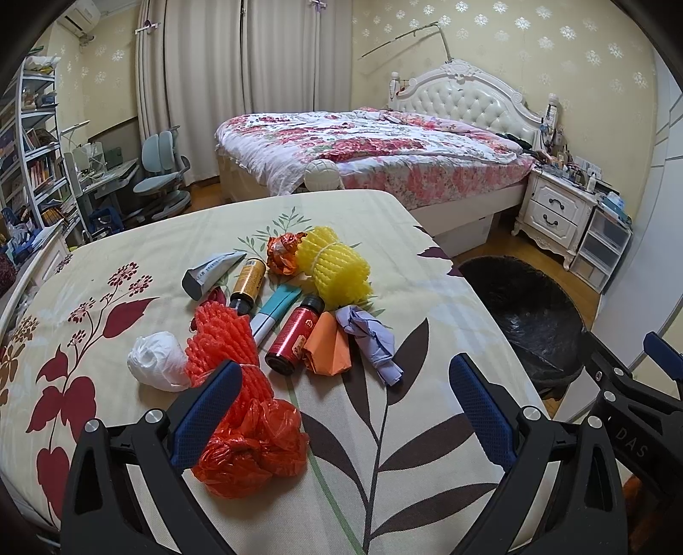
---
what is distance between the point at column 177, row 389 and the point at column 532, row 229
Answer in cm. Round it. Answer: Just about 209 centimeters.
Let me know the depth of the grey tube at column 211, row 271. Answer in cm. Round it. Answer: The camera is 25 centimeters from the grey tube at column 211, row 271.
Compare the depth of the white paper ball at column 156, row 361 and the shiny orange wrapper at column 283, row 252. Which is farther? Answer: That's the shiny orange wrapper.
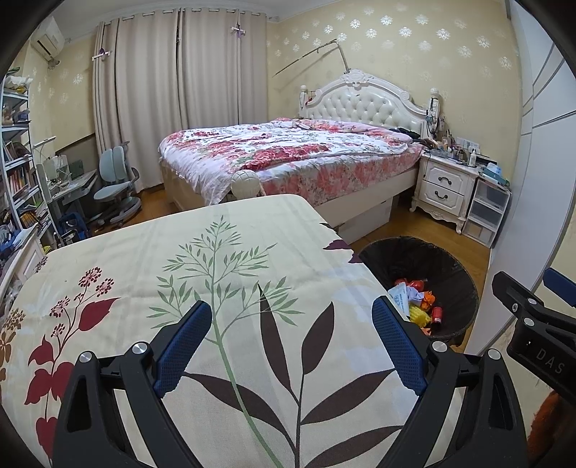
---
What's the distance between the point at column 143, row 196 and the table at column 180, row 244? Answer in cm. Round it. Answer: I get 275 centimeters.
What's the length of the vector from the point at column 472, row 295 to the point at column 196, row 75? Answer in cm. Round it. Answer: About 331 centimeters.
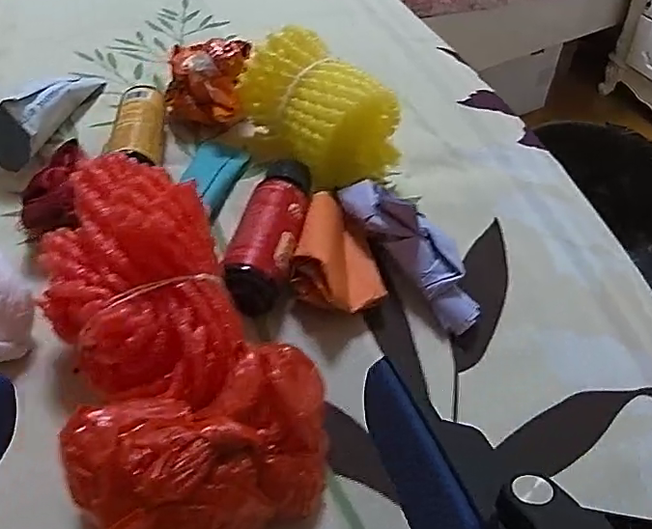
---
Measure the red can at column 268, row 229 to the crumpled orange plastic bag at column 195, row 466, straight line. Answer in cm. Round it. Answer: Looks like 10 centimeters.
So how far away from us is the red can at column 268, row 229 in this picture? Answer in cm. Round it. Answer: I'd say 21 centimeters.
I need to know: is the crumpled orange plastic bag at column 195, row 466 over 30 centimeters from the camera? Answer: Nope.
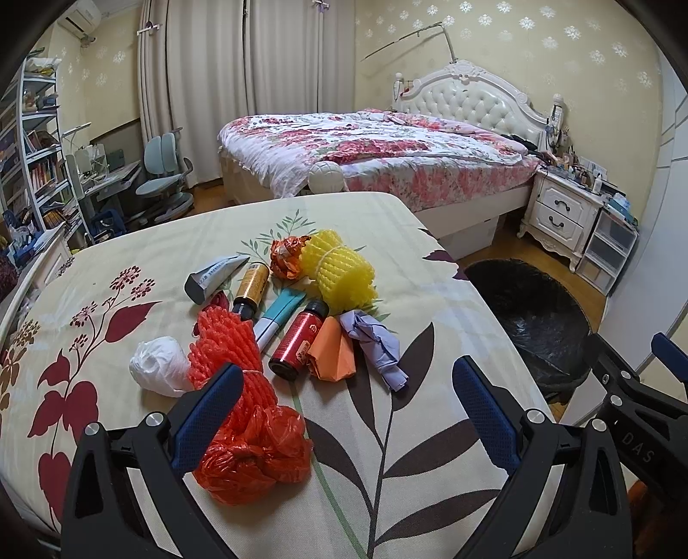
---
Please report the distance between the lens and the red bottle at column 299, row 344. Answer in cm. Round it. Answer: Looks like 19 centimeters.
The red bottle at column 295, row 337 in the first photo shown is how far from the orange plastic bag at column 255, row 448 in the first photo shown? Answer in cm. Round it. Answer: Somewhere around 9 centimeters.
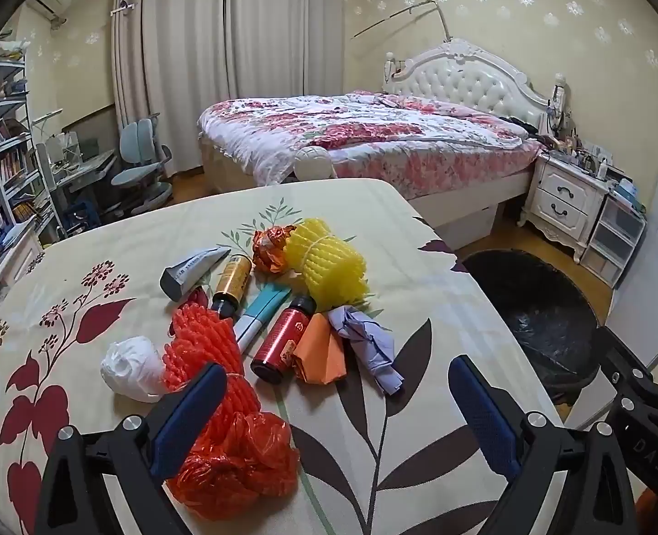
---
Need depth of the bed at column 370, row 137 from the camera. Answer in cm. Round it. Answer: I'd say 78 centimeters.
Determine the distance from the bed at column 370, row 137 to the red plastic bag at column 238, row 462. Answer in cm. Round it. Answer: Around 85 centimeters, point to point.
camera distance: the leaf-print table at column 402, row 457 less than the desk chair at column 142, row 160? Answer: Yep.
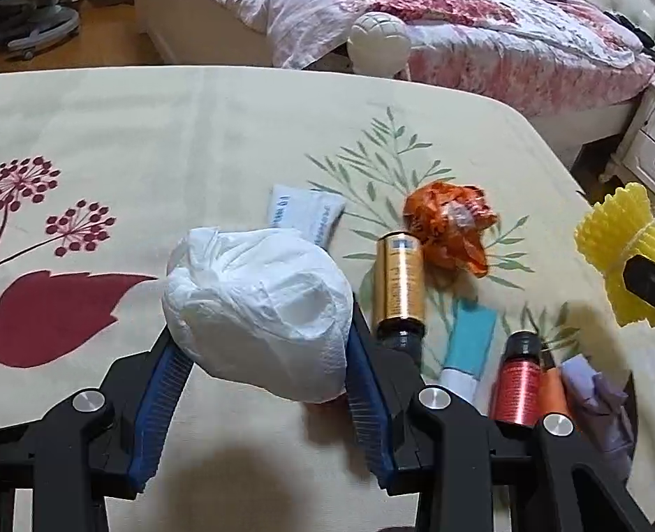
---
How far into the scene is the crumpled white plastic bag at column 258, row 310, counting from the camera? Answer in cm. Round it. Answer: The depth is 10 centimeters.
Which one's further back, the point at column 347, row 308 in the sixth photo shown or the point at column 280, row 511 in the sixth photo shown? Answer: That's the point at column 280, row 511 in the sixth photo shown.
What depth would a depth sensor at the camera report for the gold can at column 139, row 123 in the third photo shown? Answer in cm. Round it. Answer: I'd say 25 centimeters.
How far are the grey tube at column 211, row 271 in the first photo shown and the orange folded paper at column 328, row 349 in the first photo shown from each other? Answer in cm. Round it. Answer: Best guess: 15 centimeters.
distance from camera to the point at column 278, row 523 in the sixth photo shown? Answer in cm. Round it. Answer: 14 centimeters.
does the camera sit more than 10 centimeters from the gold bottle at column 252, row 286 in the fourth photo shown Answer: Yep.
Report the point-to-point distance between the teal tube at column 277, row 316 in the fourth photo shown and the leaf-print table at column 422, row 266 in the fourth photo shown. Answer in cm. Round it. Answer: That's roughly 17 centimeters.
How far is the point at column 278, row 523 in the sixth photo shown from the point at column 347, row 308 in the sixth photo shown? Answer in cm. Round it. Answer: Around 9 centimeters.
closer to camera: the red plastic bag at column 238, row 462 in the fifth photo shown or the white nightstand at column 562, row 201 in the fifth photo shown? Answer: The red plastic bag, I think.
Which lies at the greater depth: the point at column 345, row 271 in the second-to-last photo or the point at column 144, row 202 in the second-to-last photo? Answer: The point at column 144, row 202 in the second-to-last photo is the farther one.
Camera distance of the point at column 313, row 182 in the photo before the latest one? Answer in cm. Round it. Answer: The point at column 313, row 182 in the photo before the latest one sits about 46 centimeters away.
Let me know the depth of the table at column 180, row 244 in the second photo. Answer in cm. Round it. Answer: Roughly 35 centimeters from the viewpoint.
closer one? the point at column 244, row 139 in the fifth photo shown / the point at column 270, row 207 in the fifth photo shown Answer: The nearer one is the point at column 270, row 207 in the fifth photo shown.
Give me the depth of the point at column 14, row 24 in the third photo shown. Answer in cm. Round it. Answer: Around 35 centimeters.
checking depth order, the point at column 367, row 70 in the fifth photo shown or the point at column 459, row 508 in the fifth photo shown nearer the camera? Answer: It's the point at column 459, row 508 in the fifth photo shown.
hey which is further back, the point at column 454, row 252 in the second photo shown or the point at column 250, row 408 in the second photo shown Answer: The point at column 454, row 252 in the second photo shown is further.
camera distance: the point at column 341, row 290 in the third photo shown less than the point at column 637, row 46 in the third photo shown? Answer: Yep.
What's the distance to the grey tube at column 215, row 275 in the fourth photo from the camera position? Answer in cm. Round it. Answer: 25 centimeters from the camera.
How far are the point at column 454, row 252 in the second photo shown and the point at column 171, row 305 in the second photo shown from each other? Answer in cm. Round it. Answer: 174 centimeters or so.
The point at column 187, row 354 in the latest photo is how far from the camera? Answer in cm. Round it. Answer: Maybe 10 centimeters.
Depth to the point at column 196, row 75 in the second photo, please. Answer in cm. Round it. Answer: It's roughly 210 centimeters from the lens.
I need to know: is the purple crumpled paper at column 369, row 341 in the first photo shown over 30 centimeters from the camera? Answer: Nope.
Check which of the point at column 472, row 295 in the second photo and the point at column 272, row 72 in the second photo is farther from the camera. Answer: Looks like the point at column 272, row 72 in the second photo.
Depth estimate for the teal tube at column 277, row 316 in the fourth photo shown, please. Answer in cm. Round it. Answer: That's 22 centimeters.
